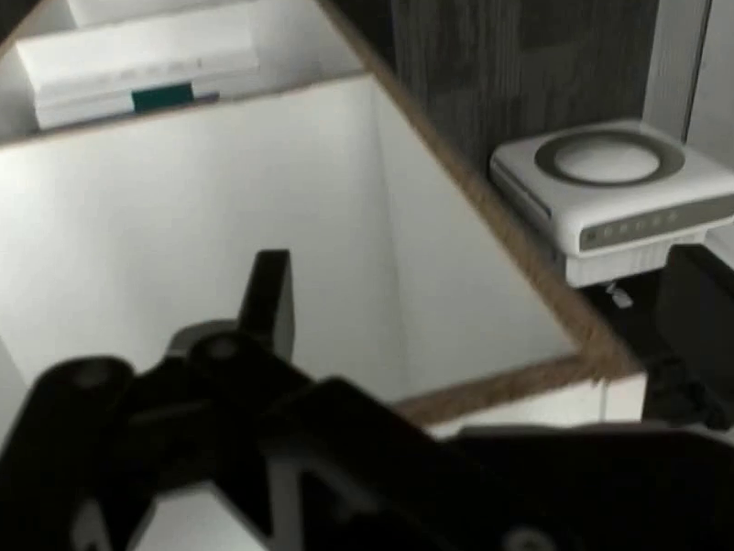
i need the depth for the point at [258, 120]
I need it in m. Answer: About 0.434 metres
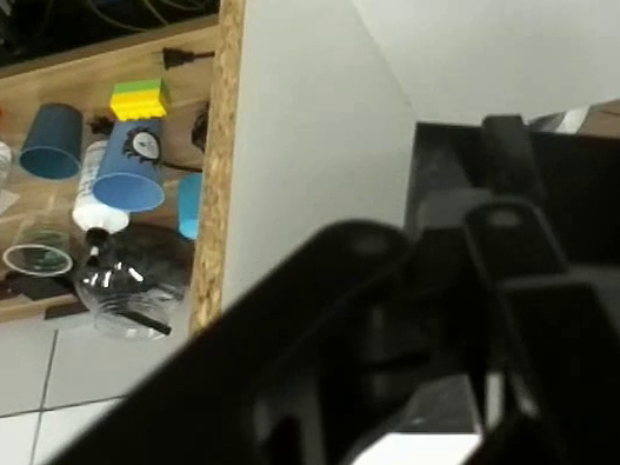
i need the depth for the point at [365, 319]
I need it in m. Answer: About 0.109 metres
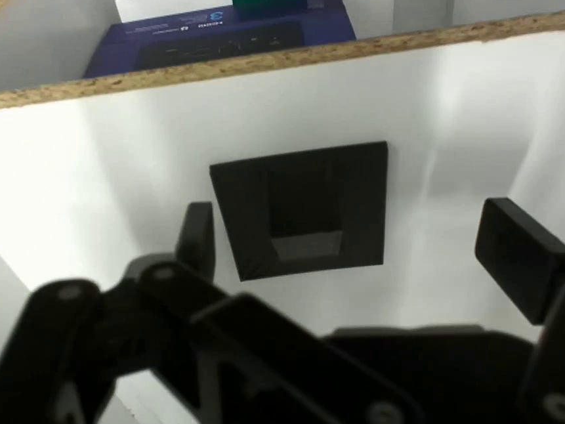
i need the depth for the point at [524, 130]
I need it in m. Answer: About 0.176 metres
